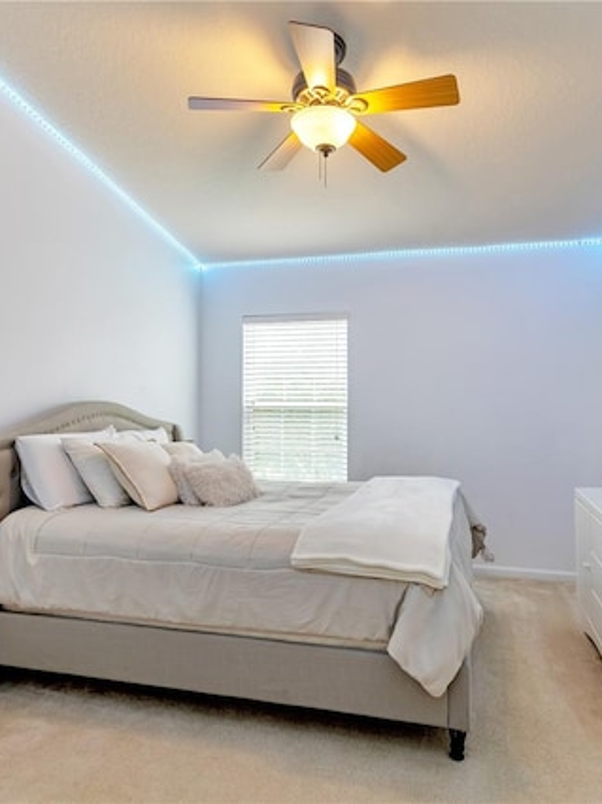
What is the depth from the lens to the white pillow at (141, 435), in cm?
352.0
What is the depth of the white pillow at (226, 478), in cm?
272.6
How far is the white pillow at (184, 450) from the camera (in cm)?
307.6
